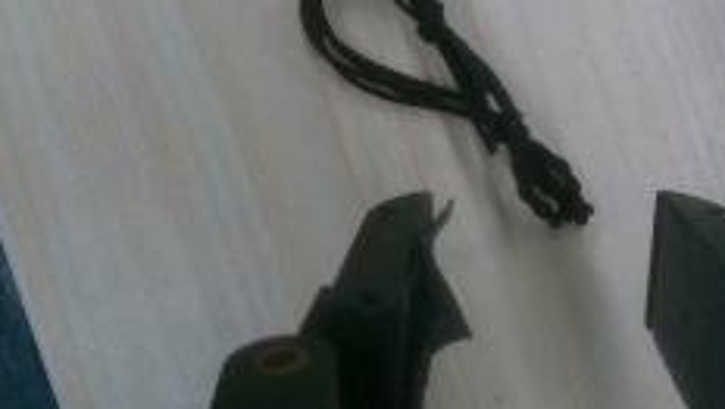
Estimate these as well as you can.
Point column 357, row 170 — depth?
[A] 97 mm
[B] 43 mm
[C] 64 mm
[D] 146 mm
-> D
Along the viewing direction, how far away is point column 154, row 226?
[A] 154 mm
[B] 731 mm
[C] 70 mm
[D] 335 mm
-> A
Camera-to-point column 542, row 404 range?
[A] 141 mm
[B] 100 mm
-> A
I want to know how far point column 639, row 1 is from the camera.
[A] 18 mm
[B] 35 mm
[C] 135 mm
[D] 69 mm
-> C
